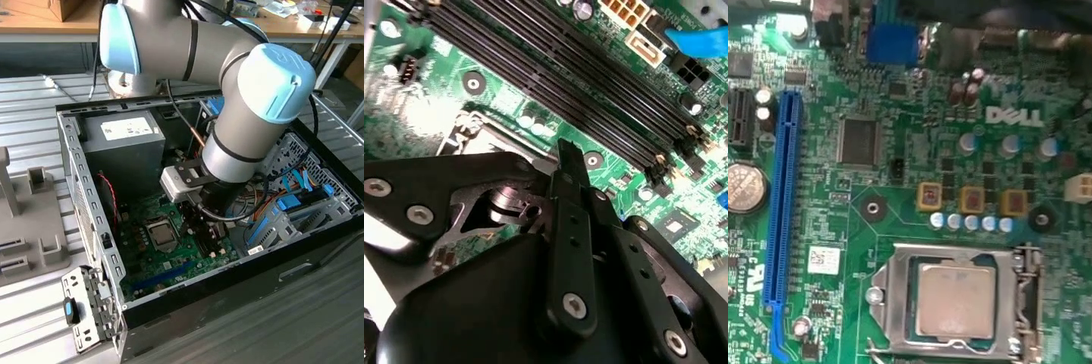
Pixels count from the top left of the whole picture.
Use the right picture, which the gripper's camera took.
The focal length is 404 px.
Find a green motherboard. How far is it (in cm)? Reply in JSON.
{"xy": [865, 178], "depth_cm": 17.6}
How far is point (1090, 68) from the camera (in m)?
0.175
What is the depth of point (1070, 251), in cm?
17.7
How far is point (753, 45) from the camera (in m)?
0.179
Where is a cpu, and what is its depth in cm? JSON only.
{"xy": [954, 301], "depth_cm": 16.7}
